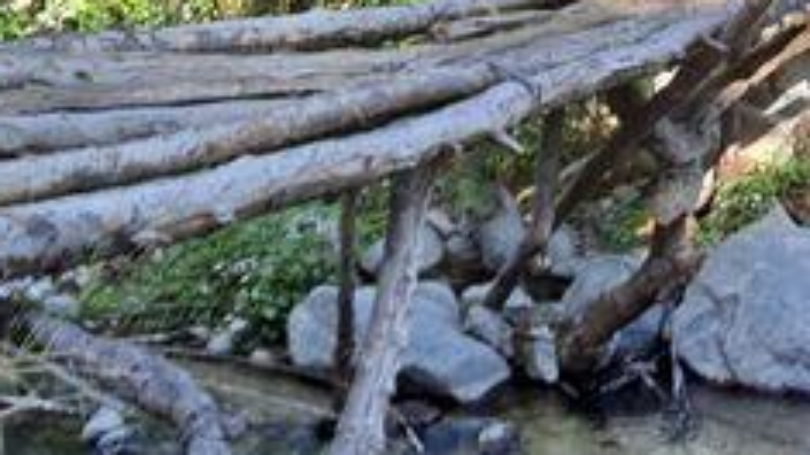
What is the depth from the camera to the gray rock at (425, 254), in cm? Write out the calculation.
Opposite edges: (360, 270), (444, 242)
Real size across the view ≈ 28.5 cm
Size in the image = √((444 − 360)² + (270 − 242)²) = 89 px
Focal length ≈ 1810 px
Distance = focal length × real size / size in the image = 1810 × 28.5 / 89 = 579.6 cm
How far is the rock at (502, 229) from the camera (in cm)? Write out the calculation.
Opposite edges: (516, 199), (486, 266)
Real size across the view ≈ 24.0 cm
Size in the image = √((516 − 486)² + (266 − 199)²) = 73 px
Distance = focal length × real size / size in the image = 1810 × 24.0 / 73 = 595.1 cm
